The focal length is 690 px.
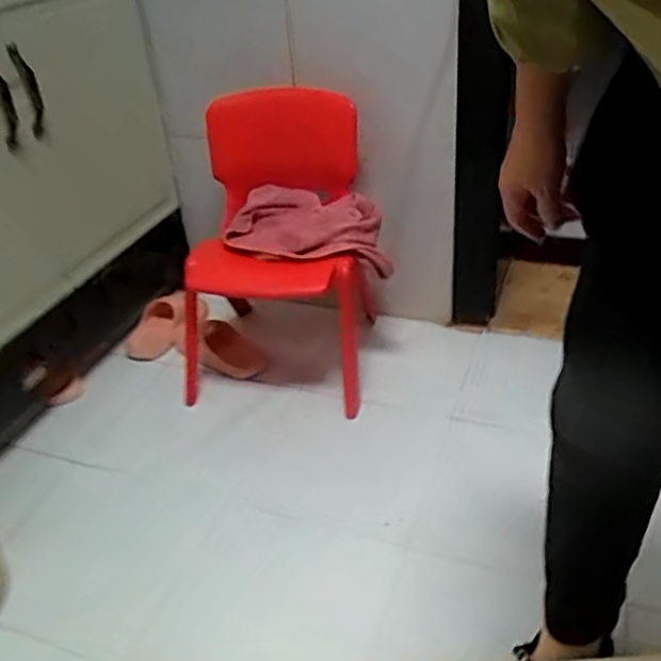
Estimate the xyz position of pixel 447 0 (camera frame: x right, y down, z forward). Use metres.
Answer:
(0.221, -0.625, 1.312)

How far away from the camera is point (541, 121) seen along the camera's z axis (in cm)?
58.9

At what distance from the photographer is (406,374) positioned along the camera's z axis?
1.326 m

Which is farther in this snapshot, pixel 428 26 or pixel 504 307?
pixel 504 307

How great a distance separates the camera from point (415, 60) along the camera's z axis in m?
1.265

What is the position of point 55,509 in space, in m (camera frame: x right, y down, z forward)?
(-0.427, 0.278, 1.076)

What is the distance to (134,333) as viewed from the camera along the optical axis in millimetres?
1465

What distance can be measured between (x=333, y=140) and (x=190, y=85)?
299mm

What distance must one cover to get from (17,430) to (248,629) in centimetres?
54.4

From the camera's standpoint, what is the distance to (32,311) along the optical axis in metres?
1.142

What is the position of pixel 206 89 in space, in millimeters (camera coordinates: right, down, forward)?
(-252, -489, 1403)

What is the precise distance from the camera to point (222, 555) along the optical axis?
108.9 cm

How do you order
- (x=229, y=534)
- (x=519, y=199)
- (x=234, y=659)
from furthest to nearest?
(x=229, y=534) → (x=234, y=659) → (x=519, y=199)

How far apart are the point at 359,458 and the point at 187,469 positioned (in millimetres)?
300

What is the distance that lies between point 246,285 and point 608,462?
700mm

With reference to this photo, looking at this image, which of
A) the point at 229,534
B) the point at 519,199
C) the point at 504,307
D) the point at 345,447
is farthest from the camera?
the point at 504,307

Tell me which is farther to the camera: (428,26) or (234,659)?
(428,26)

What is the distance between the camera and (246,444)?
1242mm

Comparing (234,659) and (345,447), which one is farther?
(345,447)

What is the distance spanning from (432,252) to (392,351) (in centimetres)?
21.5

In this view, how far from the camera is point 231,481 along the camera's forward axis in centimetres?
117.8

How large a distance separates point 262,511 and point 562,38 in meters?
0.865

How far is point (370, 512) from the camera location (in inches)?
45.38
